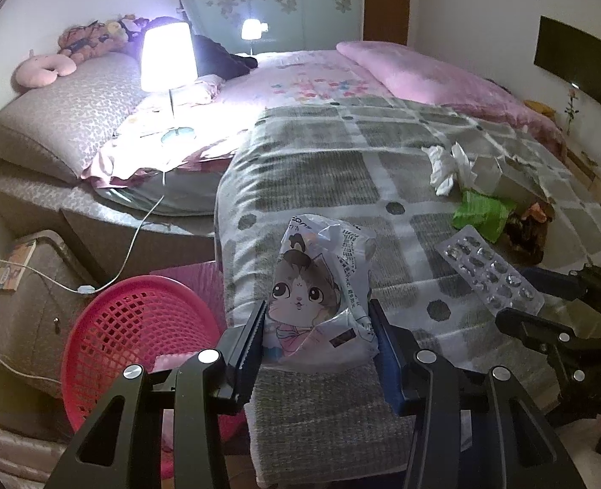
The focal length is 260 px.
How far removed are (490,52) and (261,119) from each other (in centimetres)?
301.3

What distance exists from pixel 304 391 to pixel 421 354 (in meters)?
0.07

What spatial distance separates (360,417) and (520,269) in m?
0.18

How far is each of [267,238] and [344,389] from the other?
118 millimetres

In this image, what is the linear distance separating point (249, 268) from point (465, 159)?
0.23 m

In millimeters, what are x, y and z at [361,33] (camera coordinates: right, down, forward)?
(774, -2844, 2612)

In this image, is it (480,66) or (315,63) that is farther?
(480,66)

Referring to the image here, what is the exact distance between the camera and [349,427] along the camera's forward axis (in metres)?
0.11

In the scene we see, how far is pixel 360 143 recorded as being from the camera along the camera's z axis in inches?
11.47

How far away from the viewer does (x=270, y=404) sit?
0.394ft

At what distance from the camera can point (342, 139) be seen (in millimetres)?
297

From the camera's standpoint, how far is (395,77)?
79.8 centimetres

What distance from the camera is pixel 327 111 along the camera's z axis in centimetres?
36.6

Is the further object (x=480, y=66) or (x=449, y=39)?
(x=449, y=39)

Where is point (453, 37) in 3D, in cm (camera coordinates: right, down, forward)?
(186.4, -260.2, 207.2)

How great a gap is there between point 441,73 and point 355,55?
2.274 feet

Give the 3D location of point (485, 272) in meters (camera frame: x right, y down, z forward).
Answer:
(0.134, 0.021, 0.156)

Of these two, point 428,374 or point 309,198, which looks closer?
point 428,374

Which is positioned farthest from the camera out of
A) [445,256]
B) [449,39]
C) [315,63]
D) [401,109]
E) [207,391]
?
[449,39]

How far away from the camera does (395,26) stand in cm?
267.6

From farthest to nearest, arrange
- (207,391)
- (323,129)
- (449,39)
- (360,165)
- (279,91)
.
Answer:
(449,39) → (279,91) → (323,129) → (360,165) → (207,391)

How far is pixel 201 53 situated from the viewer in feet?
3.47

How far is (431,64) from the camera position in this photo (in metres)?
0.99
